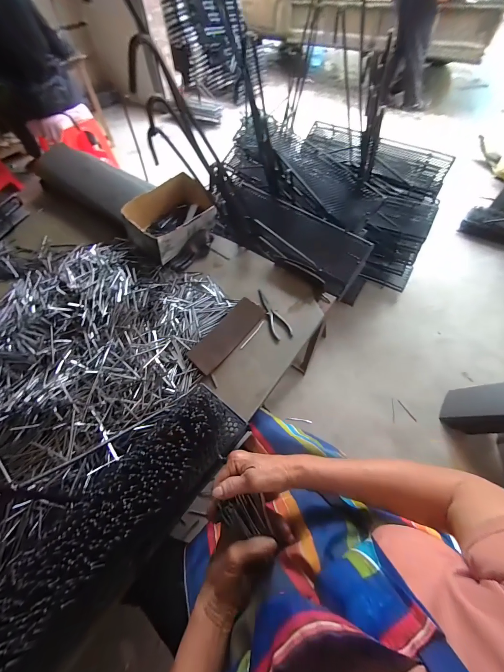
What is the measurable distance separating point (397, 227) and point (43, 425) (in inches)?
52.00

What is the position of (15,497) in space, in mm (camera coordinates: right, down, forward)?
(-448, 306, 514)

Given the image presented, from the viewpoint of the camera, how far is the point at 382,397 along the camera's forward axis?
114.6cm

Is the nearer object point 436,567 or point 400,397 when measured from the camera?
point 436,567

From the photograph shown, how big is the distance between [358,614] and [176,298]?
2.401 feet

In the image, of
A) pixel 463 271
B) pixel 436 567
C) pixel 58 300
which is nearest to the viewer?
pixel 436 567

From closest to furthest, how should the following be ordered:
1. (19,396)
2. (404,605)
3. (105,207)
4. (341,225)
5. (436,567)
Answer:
(404,605), (436,567), (19,396), (341,225), (105,207)

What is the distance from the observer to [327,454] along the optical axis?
0.519m

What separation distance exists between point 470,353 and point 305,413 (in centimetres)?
85.1

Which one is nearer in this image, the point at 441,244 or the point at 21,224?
the point at 21,224

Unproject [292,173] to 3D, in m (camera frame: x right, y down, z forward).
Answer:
(0.122, -0.493, 0.825)

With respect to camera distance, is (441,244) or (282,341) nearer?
(282,341)

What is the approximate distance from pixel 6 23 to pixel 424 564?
2559 millimetres

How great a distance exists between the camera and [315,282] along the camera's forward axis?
0.839 metres

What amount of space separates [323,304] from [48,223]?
3.428 ft

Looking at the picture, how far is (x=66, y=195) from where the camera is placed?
106.1 centimetres

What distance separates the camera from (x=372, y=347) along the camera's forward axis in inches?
50.26

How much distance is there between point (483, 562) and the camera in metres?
0.224

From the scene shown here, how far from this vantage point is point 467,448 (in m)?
1.099

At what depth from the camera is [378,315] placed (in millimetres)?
1372

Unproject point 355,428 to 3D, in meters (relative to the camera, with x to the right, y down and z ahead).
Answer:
(0.405, 0.364, 1.065)

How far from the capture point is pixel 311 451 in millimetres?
532

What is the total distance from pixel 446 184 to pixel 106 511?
271.2 centimetres
